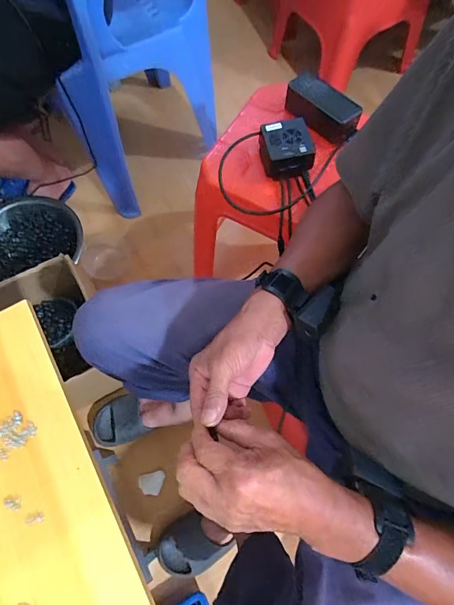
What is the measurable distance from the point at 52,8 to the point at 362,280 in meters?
0.691

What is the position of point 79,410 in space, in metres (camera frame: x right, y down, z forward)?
(-0.365, 0.268, 0.884)

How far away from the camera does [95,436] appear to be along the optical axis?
2.741ft

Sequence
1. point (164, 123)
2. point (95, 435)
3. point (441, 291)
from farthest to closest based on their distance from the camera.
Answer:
point (164, 123), point (95, 435), point (441, 291)

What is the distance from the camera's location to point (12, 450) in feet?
1.338

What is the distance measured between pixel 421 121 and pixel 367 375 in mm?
220

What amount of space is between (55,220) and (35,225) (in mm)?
55

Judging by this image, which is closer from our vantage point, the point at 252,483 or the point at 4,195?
the point at 252,483

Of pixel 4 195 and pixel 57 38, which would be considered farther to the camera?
pixel 4 195

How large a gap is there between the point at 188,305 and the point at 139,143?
819mm

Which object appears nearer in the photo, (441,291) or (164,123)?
(441,291)

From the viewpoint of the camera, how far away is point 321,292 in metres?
0.408

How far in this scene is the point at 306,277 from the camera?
0.438 meters

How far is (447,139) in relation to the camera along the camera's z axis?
0.834 feet

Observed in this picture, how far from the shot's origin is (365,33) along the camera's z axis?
1012 millimetres

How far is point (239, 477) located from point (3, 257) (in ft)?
3.172

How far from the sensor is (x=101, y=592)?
0.372 meters

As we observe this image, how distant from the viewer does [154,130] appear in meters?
1.112

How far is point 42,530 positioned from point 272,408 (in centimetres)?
32.7

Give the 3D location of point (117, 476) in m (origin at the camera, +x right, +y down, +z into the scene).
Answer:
(-0.251, 0.399, 0.818)

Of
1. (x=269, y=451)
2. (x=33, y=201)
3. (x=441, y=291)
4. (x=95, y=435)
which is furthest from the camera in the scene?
(x=33, y=201)

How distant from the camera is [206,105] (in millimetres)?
1031

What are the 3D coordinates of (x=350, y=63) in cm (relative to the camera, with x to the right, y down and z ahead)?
(37.3, -72.0, 107.4)
